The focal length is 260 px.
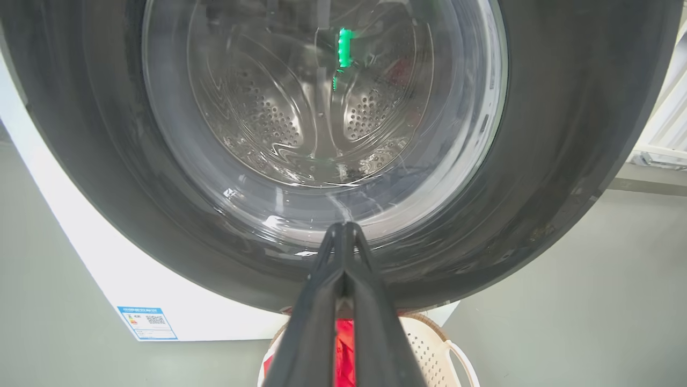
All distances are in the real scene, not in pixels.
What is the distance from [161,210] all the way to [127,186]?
0.039m

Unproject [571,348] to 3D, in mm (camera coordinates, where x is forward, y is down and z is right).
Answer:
(574, 368, 525)

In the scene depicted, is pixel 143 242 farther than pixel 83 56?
Yes

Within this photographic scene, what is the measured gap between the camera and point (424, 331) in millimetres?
449

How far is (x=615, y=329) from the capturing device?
24.60 inches

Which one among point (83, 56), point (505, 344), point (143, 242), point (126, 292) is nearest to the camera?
point (83, 56)

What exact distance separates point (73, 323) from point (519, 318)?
3.225ft

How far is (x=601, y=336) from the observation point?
23.75 inches

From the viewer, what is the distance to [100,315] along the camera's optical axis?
0.520 meters

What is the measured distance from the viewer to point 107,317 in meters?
0.518

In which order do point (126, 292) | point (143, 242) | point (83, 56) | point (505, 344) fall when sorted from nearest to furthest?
point (83, 56), point (143, 242), point (126, 292), point (505, 344)

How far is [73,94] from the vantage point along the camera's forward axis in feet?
0.660

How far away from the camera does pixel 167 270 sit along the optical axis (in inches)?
14.37

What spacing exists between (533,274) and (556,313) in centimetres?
12.5

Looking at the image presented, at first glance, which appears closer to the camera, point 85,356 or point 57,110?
point 57,110

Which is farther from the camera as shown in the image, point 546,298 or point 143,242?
point 546,298

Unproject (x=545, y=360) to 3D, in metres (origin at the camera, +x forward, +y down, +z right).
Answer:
(0.544, 0.373, 0.436)

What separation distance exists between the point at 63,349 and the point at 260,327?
1.257ft

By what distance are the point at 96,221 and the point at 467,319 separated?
716mm

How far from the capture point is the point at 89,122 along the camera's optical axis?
21.5 cm

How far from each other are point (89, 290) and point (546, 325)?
1.060 meters

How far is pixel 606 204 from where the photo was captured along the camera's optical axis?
112.5 centimetres

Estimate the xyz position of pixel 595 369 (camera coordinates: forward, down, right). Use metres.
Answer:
(0.537, 0.397, 0.553)
